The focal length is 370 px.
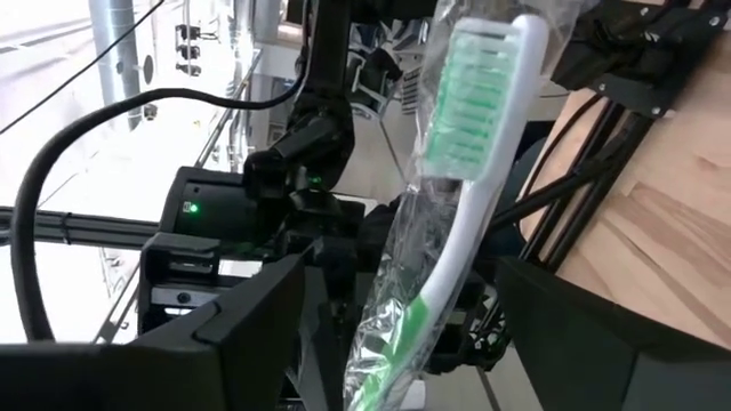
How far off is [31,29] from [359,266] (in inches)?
148.25

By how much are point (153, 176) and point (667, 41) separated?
4.366 meters

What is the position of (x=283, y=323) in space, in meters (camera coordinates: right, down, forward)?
(-0.019, 0.028, 0.088)

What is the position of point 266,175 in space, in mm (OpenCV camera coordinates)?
(-69, -22, 260)

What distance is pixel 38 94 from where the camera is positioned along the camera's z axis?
2832 mm

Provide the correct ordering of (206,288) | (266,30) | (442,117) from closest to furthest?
1. (442,117)
2. (206,288)
3. (266,30)

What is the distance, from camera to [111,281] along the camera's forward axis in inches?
136.50

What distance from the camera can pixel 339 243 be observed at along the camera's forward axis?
0.640 feet

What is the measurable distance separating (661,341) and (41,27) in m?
3.945

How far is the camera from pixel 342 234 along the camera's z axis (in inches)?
8.69

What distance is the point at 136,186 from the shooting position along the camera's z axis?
3785 mm

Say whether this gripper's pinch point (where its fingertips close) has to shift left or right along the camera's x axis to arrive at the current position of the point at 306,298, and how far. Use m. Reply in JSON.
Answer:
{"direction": "left", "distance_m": 0.036}

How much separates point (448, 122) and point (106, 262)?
167.80 inches

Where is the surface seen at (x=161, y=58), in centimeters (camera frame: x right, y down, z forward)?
(-232.6, -169.3, 419.1)

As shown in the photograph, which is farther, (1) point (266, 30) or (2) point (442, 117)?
(1) point (266, 30)

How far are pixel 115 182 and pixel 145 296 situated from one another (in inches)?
165.26

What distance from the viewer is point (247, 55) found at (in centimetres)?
492.5

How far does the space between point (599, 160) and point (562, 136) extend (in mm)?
138

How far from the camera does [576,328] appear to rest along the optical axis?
2.81 inches

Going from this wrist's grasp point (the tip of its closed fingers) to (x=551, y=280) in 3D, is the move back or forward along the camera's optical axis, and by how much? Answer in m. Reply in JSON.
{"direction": "back", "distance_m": 0.022}

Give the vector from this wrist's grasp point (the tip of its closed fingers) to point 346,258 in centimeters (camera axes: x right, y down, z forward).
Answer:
(-2.0, 0.8, 8.2)

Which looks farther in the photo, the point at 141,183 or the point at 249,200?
the point at 141,183

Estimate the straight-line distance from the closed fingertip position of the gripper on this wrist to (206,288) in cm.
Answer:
11.9

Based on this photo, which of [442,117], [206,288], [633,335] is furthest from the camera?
[206,288]

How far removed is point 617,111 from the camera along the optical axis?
54.2 cm

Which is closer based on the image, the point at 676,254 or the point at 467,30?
the point at 467,30

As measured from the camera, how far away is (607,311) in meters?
0.071
